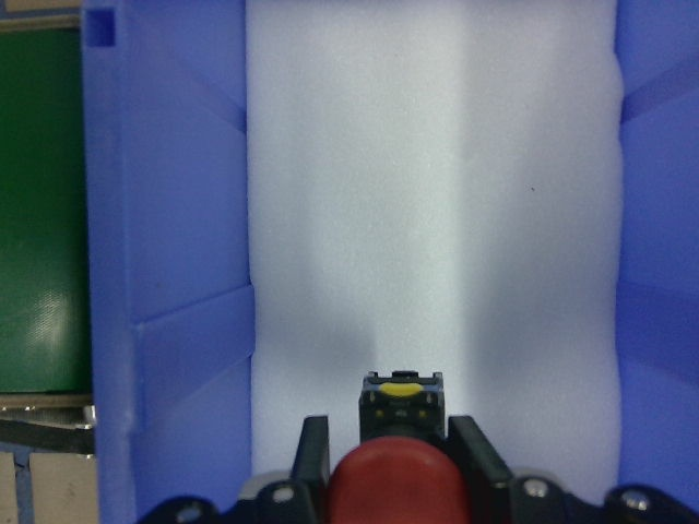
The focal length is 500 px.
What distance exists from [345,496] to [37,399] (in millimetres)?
155

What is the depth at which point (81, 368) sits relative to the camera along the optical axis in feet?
0.682

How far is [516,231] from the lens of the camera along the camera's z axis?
9.14 inches

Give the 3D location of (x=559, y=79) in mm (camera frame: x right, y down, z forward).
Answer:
(92, -81, 228)

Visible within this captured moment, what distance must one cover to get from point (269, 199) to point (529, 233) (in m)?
0.122

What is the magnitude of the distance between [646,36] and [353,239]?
0.490ft

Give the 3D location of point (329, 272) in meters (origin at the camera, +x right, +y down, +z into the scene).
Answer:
(-0.013, 0.006, 0.238)

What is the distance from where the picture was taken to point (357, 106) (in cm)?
23.4

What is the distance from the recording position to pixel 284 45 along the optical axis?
0.235 m

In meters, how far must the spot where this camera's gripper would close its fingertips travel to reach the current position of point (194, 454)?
0.069

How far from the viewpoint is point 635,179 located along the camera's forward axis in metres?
0.217

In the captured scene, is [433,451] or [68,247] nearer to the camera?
[433,451]

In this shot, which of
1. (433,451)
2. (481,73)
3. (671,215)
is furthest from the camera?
(481,73)

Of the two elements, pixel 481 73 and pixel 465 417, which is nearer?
pixel 465 417

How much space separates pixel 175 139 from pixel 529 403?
189 mm

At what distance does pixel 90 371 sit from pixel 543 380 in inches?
7.81

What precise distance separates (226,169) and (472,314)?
0.128 m

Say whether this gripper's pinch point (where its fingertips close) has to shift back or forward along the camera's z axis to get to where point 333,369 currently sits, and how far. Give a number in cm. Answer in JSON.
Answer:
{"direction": "forward", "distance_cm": 7.9}

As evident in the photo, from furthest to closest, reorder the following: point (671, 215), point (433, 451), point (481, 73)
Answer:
1. point (481, 73)
2. point (671, 215)
3. point (433, 451)

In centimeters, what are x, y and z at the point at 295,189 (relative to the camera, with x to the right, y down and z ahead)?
(-2.8, -3.3, 23.7)

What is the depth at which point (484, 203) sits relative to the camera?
0.763ft

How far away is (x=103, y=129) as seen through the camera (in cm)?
13.4

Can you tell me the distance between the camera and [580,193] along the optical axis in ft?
0.751

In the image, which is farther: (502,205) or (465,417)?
(502,205)

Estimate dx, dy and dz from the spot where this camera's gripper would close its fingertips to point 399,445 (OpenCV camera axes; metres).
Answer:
(0.001, -0.009, -0.023)

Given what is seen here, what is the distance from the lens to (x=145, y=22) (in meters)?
0.145

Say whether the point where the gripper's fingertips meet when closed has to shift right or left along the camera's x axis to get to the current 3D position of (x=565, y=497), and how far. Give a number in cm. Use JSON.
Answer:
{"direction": "right", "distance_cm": 3.5}
